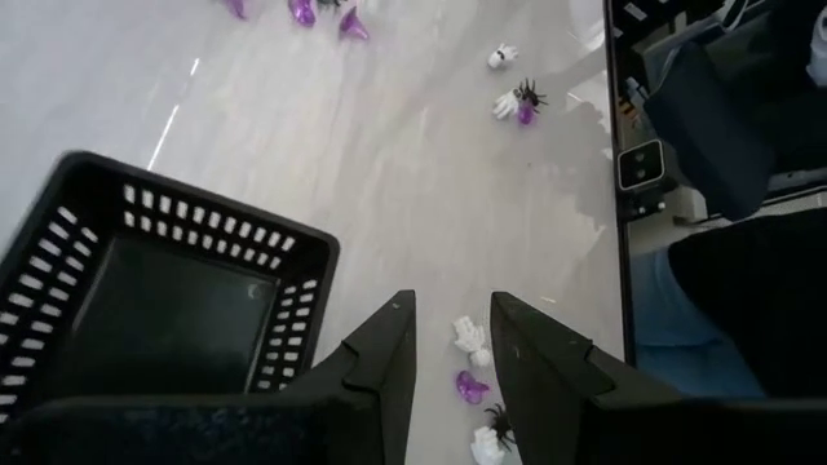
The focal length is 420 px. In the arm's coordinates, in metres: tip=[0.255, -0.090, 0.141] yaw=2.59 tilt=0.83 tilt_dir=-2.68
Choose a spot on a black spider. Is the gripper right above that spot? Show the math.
Black spider: at (500, 430)
Spot straight below the gripper: (301, 346)
Gap right in the image ≈ 0.138 m
Gap up in the image ≈ -0.050 m
Image right, in the arm's axes = (cos(yaw), sin(yaw)) = (cos(2.59), sin(2.59)) = (-0.852, 0.524)
Image up, in the arm's axes = (-sin(yaw), cos(yaw)) = (-0.524, -0.852)
Move = gap right * image right + gap up * image up = 0.138 * (-0.852, 0.524) + (-0.050) * (-0.524, -0.852) = (-0.091, 0.115) m
Target = tip + move = (0.255, -0.090) + (-0.091, 0.115) = (0.164, 0.025) m
Length of the move = sqrt((-0.091)^2 + 0.115^2) = 0.147 m
Lined up (within 0.02 m)? 0.147 >= 0.02, so no
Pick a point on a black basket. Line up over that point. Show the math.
Black basket: at (164, 283)
Spot straight below the gripper: (301, 346)
Gap right in the image ≈ -0.071 m
Gap up in the image ≈ 0.027 m
Image right, in the arm's axes = (cos(yaw), sin(yaw)) = (cos(2.59), sin(2.59)) = (-0.852, 0.524)
Image up, in the arm's axes = (-sin(yaw), cos(yaw)) = (-0.524, -0.852)
Move = gap right * image right + gap up * image up = -0.071 * (-0.852, 0.524) + 0.027 * (-0.524, -0.852) = (0.046, -0.060) m
Target = tip + move = (0.255, -0.090) + (0.046, -0.060) = (0.301, -0.150) m
Length of the move = sqrt(0.046^2 + (-0.060)^2) = 0.076 m
Lined up to begin with (within 0.02 m)? 0.076 >= 0.02, so no
